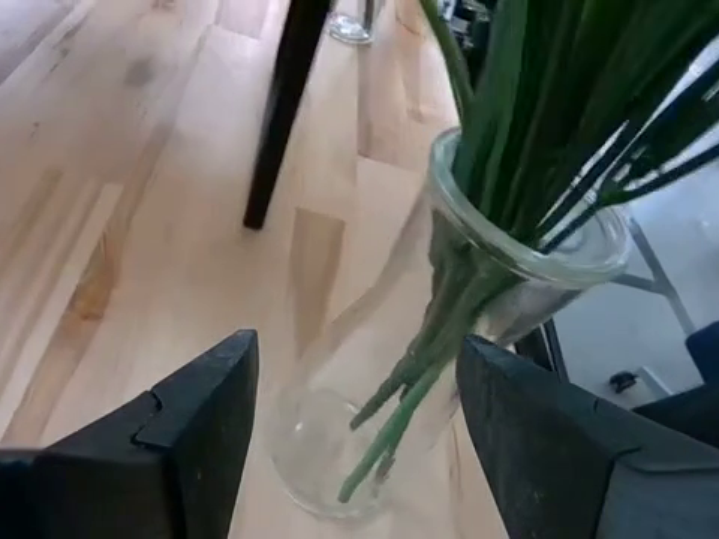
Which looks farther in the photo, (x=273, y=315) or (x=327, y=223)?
(x=327, y=223)

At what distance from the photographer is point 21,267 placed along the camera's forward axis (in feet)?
0.657

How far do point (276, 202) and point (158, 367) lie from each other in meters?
0.125

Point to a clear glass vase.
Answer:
(439, 300)

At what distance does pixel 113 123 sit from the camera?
27.6 cm

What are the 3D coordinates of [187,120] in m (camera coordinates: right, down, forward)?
(-0.110, -0.096, 0.303)

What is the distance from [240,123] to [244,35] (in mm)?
122

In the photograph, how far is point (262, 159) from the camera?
23.1cm

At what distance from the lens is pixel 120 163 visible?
0.849 ft

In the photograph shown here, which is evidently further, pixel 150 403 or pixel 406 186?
pixel 406 186

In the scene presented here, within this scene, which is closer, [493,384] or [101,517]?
[101,517]

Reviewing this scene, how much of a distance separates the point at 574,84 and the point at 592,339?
181.8 centimetres

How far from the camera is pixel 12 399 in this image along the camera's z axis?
0.168 metres

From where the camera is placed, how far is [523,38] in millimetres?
86

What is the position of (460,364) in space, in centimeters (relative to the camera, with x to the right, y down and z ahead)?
(2.2, 2.1, 11.1)

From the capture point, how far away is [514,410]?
0.281ft

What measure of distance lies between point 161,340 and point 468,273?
14.9 centimetres

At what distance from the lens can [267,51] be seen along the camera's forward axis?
0.390 m
